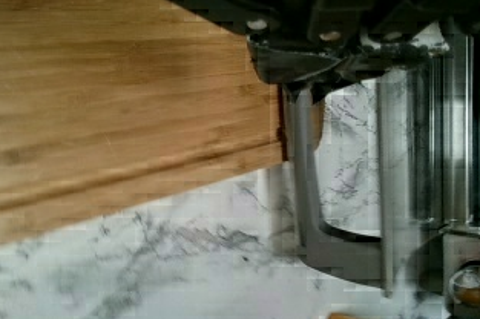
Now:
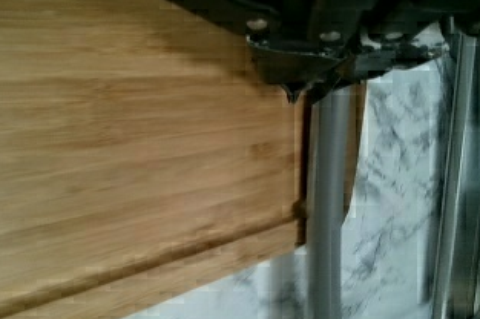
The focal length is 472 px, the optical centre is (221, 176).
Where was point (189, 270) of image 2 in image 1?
[204, 171]
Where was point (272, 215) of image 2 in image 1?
[261, 138]
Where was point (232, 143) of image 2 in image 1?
[224, 83]
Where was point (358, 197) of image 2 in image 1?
[333, 132]
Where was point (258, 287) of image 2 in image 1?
[259, 197]
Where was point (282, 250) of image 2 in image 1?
[272, 162]
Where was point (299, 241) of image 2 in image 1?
[284, 158]
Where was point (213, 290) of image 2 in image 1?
[225, 197]
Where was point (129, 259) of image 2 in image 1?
[162, 160]
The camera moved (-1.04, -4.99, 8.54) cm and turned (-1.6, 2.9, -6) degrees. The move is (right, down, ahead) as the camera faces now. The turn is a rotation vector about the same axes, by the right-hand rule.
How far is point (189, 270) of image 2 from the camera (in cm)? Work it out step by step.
Same point in image 1: (204, 171)
Lens distortion: small
Corrected for the turn = (204, 171) rotated by (1.6, -2.9, 6) degrees = (181, 155)
Shift in y = 155 - 270 = -115 px
Pixels from centre = 155 - 176 = -21 px
Depth = (focal length × move down - pixels from centre × move ahead) / shift = (472 × (-4.99) - (-21) × 8.54) / (-115) = (-2355.28 - (-179.34)) / (-115) = -2175.94 / (-115) = 18.9 cm
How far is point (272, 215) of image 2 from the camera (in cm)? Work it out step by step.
Same point in image 1: (261, 138)
Lens distortion: small
Corrected for the turn = (261, 138) rotated by (1.6, -2.9, 6) degrees = (242, 128)
Shift in y = 128 - 215 = -87 px
Pixels from centre = 128 - 176 = -48 px
Depth = (focal length × move down - pixels from centre × move ahead) / shift = (472 × (-4.99) - (-48) × 8.54) / (-87) = (-2355.28 - (-409.92)) / (-87) = -1945.36 / (-87) = 22.4 cm
